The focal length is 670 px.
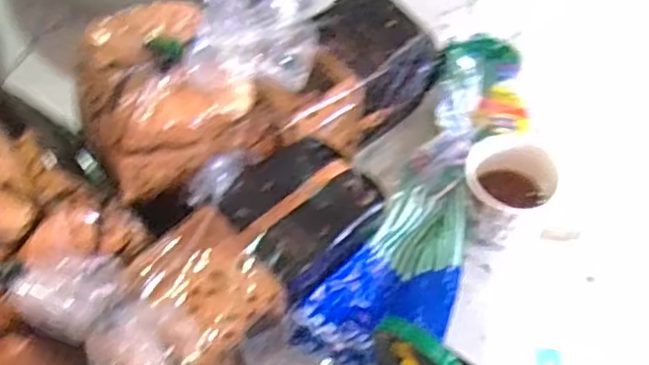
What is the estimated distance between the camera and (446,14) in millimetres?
852

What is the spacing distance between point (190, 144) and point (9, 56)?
17.67 inches

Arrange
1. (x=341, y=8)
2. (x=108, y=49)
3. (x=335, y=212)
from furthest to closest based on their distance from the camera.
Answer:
(x=341, y=8)
(x=335, y=212)
(x=108, y=49)

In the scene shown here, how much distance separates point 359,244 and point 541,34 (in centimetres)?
40.4

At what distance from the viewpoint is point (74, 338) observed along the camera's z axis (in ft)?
1.616

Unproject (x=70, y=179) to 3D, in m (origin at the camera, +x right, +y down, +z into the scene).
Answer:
(-0.221, -0.002, 0.586)

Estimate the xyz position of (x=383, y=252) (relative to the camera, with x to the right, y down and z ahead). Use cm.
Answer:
(5.4, 6.5, 62.1)

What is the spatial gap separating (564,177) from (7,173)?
54.7cm

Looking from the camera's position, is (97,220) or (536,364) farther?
(536,364)

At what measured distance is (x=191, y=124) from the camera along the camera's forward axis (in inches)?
20.52

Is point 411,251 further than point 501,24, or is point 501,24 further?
point 501,24

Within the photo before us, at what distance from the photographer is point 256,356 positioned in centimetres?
57.7

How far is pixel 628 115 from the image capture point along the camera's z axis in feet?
2.549

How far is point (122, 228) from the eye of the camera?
548 millimetres

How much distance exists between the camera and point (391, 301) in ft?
2.048

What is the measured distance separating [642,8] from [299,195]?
0.559 metres

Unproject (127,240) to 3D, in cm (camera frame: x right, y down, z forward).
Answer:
(-16.1, 4.7, 55.2)

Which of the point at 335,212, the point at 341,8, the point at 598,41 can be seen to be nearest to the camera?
the point at 335,212

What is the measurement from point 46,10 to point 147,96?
43.7cm

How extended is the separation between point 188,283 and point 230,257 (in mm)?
41

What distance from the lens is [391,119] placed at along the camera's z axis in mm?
729

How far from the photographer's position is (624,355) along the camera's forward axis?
0.609 meters
